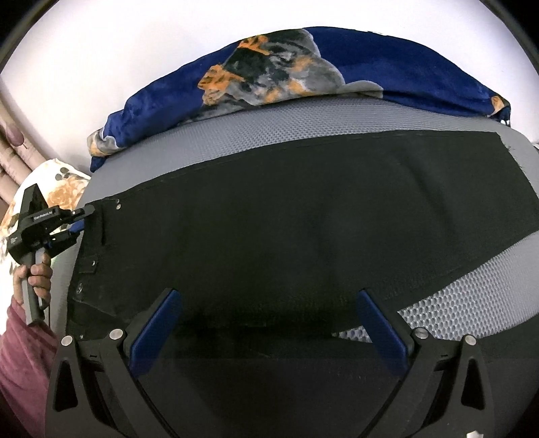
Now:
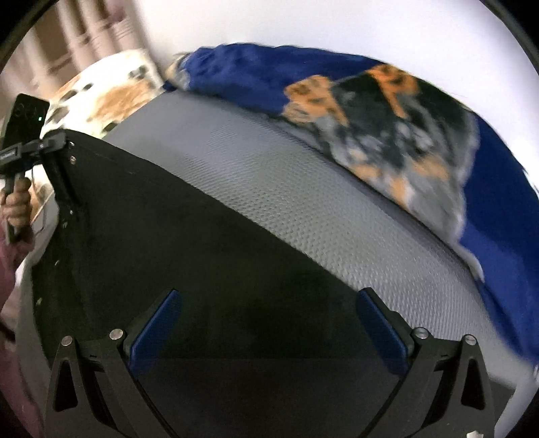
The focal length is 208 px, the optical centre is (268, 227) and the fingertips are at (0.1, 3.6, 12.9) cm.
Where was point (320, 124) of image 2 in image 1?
[230, 91]
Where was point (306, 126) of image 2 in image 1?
[222, 99]
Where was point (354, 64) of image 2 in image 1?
[228, 49]
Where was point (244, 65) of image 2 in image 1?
[160, 93]
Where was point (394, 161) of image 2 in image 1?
[282, 76]
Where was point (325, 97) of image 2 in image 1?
[223, 74]
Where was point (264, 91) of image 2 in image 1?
[183, 98]
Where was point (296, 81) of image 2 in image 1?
[201, 77]
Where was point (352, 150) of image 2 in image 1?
[257, 90]
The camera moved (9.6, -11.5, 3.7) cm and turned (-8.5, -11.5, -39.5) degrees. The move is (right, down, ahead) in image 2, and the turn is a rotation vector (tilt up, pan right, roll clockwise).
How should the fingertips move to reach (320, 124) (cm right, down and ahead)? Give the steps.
In image 1: (230, 91)
Lens distortion: too large to triangulate
Depth ~ 19.2 cm
Right of the camera ~ 5.4 cm
Down from the camera ~ -10.7 cm
From the fingertips = (right, down, depth) - fingertips = (5.4, -10.7, 19.2) - (0.1, 3.6, 12.9) = (5.3, -14.3, 6.3) cm
Between the fingers? no
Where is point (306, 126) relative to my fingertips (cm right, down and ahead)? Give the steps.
In image 1: (222, 99)
Lens distortion: too large to triangulate
Depth ~ 20.9 cm
Right of the camera ~ 4.2 cm
Down from the camera ~ -11.3 cm
From the fingertips = (right, down, depth) - fingertips = (4.2, -11.3, 20.9) - (0.1, 3.6, 12.9) = (4.1, -14.9, 8.0) cm
Between the fingers? no
